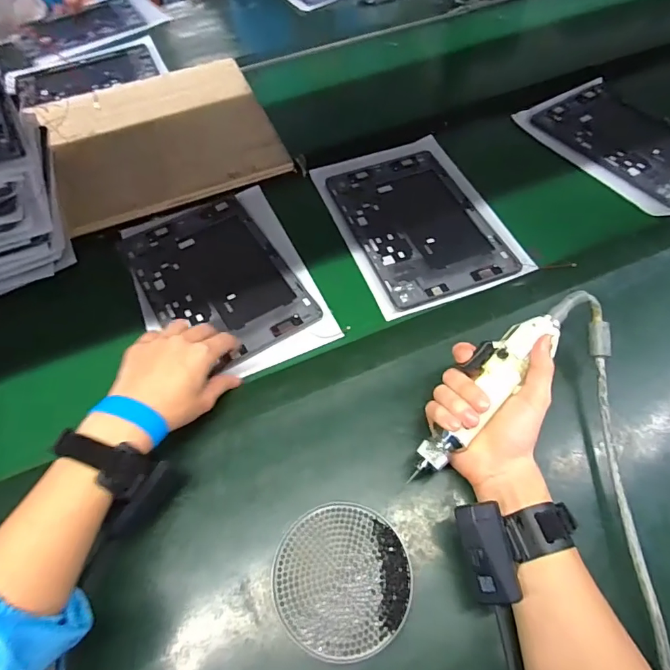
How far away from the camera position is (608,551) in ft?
1.27

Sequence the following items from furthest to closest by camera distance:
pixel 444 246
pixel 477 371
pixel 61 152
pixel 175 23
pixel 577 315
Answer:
1. pixel 175 23
2. pixel 61 152
3. pixel 444 246
4. pixel 577 315
5. pixel 477 371

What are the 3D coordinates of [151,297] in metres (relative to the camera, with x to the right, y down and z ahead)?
(-0.224, -0.046, 0.543)

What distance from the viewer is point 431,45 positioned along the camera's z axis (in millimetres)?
950

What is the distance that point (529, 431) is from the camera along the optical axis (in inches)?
14.95

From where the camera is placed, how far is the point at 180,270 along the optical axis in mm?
569

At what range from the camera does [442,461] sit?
38.4cm

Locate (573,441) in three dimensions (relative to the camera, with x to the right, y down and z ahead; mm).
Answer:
(236, 106, 442)

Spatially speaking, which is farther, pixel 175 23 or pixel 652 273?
pixel 175 23

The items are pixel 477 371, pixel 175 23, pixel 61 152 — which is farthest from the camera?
pixel 175 23

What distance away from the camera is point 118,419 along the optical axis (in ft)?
1.17

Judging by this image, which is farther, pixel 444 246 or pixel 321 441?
pixel 444 246

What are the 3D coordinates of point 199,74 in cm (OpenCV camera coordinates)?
(-23.4, -45.0, 77.0)

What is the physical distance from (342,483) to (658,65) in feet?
2.80

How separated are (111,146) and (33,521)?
1.831ft

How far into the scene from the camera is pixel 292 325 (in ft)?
1.68

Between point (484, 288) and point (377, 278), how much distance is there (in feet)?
0.41

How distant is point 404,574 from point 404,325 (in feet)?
0.82

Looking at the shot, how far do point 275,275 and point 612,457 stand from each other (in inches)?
15.83

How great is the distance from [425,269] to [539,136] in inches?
12.55

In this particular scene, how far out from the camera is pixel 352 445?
1.408ft

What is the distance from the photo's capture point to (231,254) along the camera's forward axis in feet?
1.89
